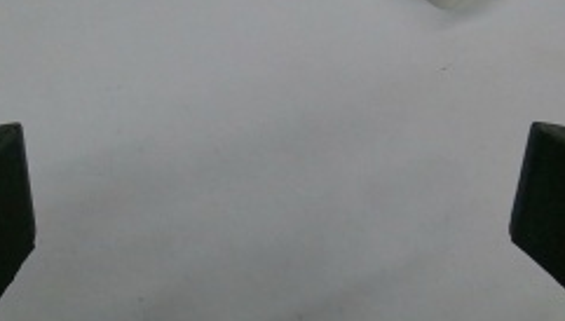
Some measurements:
At what distance from the camera does the surface at 392,134 appear, in millimeters? Digits only.

159

What is the distance between the surface at 509,158 and the surface at 144,43, measured point to point, in millimeters? Digits only.

120

distance camera the surface at 198,55
[millimeters] Digits only.

162

Find the distance between the surface at 526,284 and the surface at 416,230. [millimeters] Digits only.

31

Using depth, how far is the surface at 198,55 from the surface at 505,209, in millimeters? Digits only.

103

